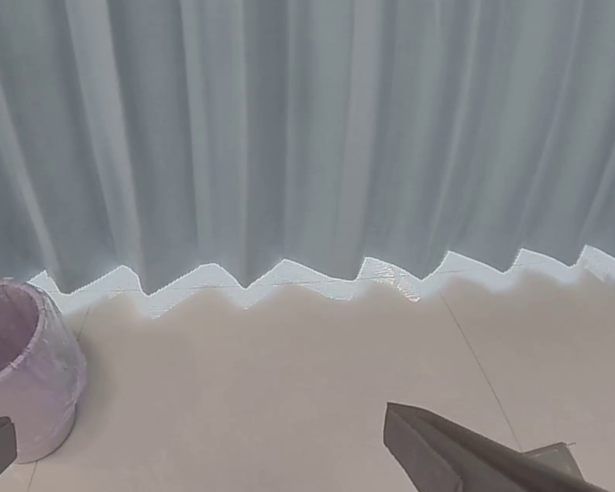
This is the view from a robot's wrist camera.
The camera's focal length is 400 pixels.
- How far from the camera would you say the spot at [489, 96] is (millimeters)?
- around 739 millimetres
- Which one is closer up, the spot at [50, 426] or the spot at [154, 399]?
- the spot at [50, 426]
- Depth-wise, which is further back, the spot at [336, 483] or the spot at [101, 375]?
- the spot at [101, 375]
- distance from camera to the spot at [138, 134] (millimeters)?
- around 655 millimetres
